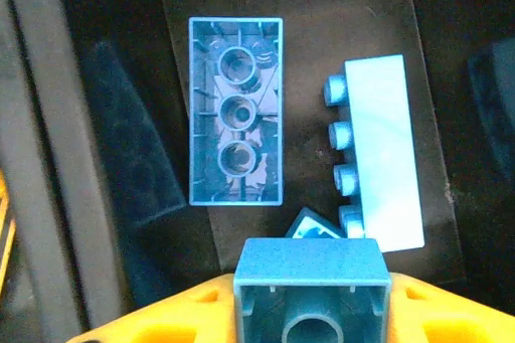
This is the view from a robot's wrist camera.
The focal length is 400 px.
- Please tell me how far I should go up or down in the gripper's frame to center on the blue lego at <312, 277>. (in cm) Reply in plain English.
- In the tool frame, the blue lego at <312, 277>'s up/down displacement from the approach line is 1.5 cm up.
